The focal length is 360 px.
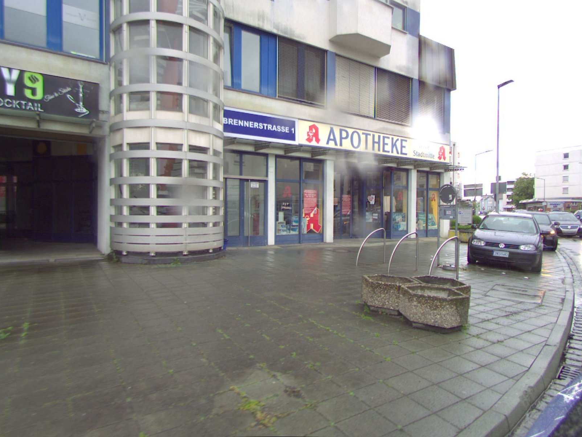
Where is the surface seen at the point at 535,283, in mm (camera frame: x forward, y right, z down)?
(7624, 5050, 1286)

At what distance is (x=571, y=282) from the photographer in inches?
317

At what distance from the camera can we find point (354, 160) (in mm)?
14494

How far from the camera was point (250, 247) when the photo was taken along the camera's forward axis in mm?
11584

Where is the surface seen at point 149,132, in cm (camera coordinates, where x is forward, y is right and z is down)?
(813, -323, -188)

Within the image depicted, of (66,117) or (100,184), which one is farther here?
(100,184)

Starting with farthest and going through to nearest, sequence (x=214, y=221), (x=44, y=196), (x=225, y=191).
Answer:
(x=44, y=196)
(x=225, y=191)
(x=214, y=221)

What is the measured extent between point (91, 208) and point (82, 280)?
7.43 metres

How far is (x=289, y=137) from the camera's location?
12331 millimetres

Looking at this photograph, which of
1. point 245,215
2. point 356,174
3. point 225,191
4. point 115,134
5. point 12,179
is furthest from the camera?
point 356,174

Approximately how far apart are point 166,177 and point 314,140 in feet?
20.4

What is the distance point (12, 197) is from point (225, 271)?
1271cm

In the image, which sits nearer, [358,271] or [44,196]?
[358,271]

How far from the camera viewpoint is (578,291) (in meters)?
7.15

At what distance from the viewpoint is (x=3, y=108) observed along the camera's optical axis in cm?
801

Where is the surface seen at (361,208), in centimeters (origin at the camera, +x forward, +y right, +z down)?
(1656, 319, -46)

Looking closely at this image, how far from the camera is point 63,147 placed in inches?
509

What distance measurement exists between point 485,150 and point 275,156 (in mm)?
41848

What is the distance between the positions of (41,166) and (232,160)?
31.7 feet

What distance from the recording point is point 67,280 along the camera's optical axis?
6.22 meters

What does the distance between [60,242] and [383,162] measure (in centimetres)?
1277

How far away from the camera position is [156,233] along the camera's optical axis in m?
8.15
